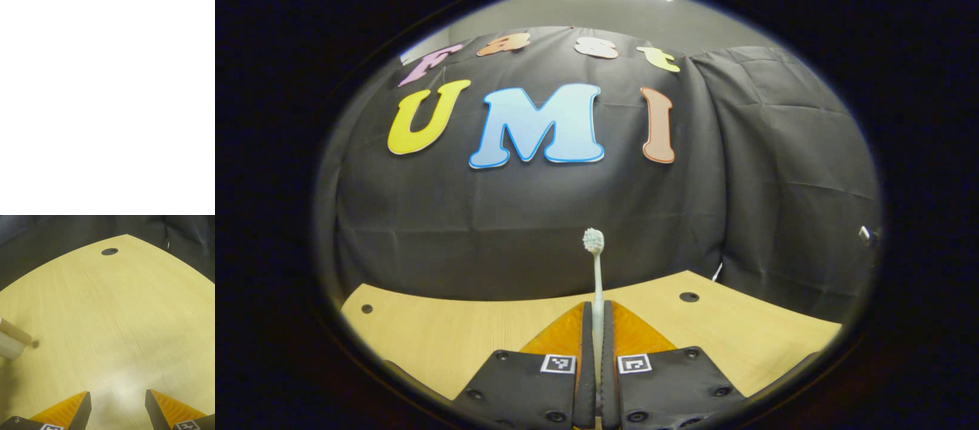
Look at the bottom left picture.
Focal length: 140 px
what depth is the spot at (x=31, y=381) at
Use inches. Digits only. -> 9
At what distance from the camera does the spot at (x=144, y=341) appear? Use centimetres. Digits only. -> 22
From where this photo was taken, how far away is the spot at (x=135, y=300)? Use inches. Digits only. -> 11
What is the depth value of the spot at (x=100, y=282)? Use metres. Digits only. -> 0.32
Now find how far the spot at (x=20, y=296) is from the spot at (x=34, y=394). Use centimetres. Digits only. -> 34
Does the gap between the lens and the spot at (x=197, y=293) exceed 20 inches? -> No
